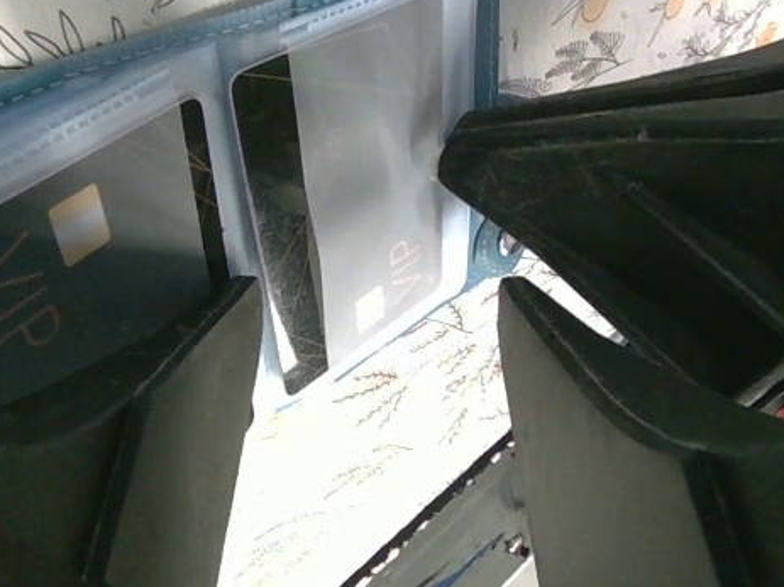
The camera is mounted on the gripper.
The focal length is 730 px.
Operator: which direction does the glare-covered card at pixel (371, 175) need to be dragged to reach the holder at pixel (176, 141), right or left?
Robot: Left.
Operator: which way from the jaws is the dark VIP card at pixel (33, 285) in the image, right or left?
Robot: Left.
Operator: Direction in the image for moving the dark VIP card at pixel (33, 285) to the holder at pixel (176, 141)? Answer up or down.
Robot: Up.
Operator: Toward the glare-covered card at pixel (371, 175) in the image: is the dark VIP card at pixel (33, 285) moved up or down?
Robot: Up.
